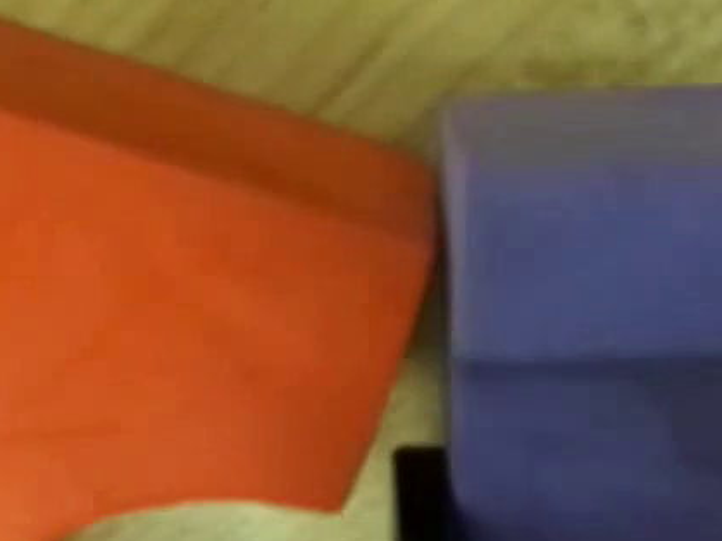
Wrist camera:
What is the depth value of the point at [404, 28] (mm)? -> 159 millimeters
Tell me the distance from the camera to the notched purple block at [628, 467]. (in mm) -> 138 millimeters
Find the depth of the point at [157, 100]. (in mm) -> 150 millimeters
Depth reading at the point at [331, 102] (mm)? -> 163 millimeters
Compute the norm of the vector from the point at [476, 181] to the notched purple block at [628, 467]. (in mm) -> 38 millimeters
